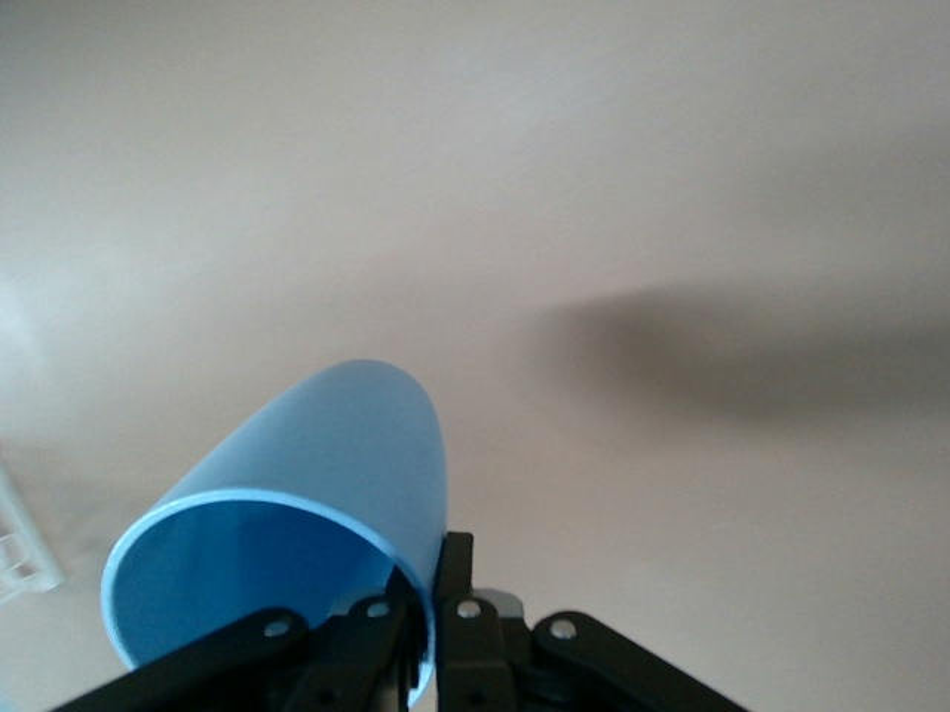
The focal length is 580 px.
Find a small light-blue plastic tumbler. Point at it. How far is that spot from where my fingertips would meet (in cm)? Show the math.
Where the fingertips would meet: pixel (440, 567), depth ~ 16.4 cm
Small light-blue plastic tumbler: pixel (321, 496), depth ~ 11.7 cm
Forward = object depth - fingertip depth = 11.7 - 16.4 = -4.7 cm
Right of the fingertips ~ -2.1 cm
Down from the fingertips ~ -3.2 cm
Straight-line distance = sqrt(forward**2 + right**2 + down**2) = sqrt((-4.7)**2 + (-2.1)**2 + (-3.2)**2) = 6.1 cm
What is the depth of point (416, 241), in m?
0.345
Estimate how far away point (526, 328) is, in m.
0.332
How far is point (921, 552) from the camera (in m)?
0.280
